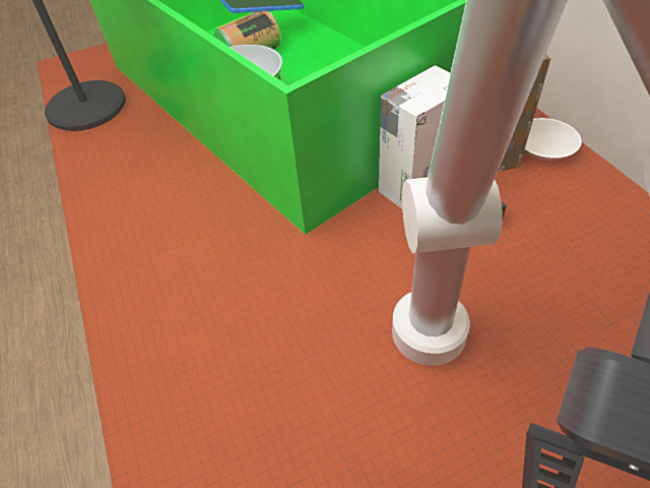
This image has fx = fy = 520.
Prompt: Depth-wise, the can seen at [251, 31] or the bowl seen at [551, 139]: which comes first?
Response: bowl

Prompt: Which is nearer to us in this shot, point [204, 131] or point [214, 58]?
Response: point [214, 58]

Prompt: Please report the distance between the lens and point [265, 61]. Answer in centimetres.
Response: 88.2

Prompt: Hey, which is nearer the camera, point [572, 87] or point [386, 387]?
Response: point [386, 387]

